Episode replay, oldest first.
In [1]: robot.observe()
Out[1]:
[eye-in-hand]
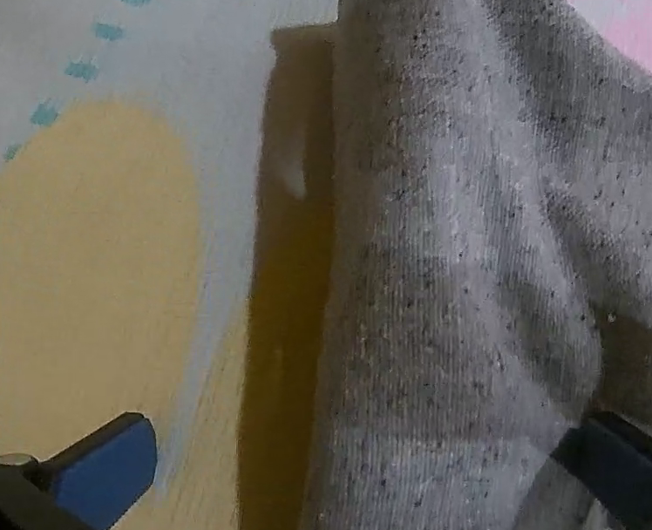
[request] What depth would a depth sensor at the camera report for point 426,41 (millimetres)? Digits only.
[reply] 152
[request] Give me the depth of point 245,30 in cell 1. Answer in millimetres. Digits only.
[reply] 199
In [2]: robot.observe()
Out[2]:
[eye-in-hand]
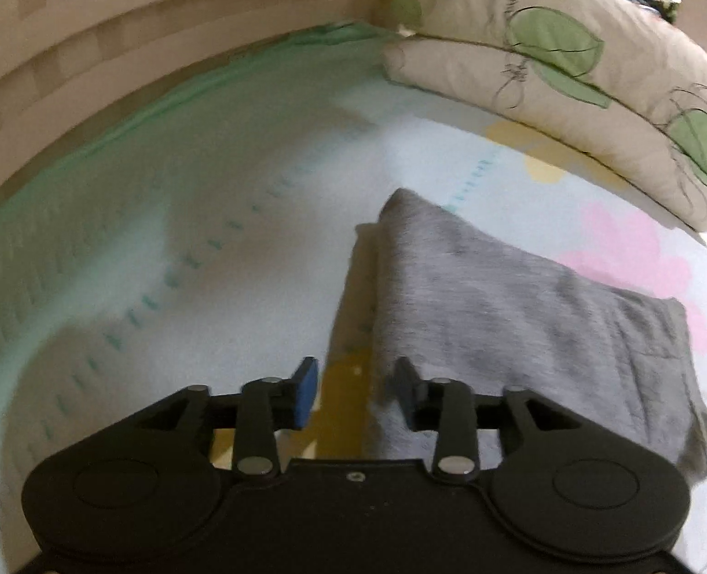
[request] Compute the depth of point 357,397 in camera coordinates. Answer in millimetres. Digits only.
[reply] 204
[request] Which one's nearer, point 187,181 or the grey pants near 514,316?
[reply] grey pants near 514,316
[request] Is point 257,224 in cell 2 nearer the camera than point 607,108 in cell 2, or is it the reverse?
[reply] point 257,224 in cell 2
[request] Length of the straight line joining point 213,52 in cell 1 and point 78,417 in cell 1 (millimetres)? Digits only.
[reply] 116
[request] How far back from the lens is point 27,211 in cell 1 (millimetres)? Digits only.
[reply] 166
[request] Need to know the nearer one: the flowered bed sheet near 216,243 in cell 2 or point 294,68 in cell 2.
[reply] flowered bed sheet near 216,243 in cell 2
